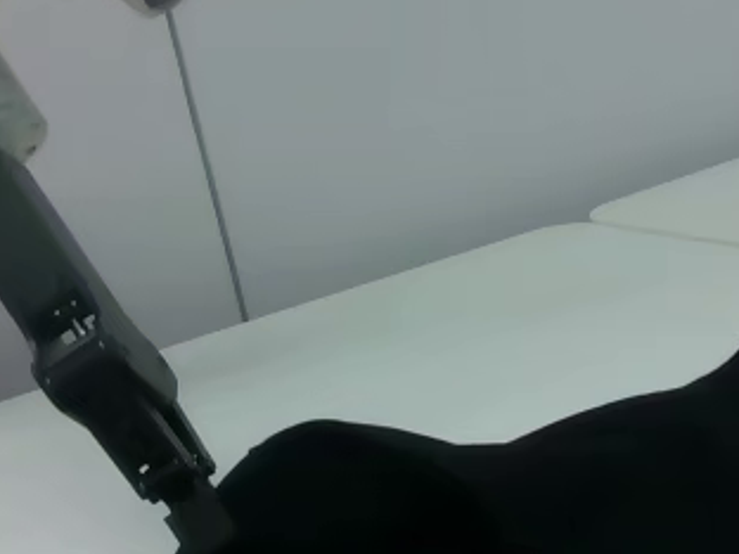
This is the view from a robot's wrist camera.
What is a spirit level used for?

It is used to check whether a surface is perfectly horizontal or vertical.

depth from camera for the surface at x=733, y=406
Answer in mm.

525

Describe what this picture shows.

A tilted view shows a dark mechanical arm or gripper part on the left and a black, soft-looking shape along the bottom, with a white surface and a plain pale grey wall behind them.

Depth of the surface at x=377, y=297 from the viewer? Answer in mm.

826

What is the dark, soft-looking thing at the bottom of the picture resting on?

A white surface

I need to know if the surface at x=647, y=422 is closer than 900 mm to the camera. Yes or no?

Yes.

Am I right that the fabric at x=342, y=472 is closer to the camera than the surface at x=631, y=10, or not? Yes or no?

Yes.

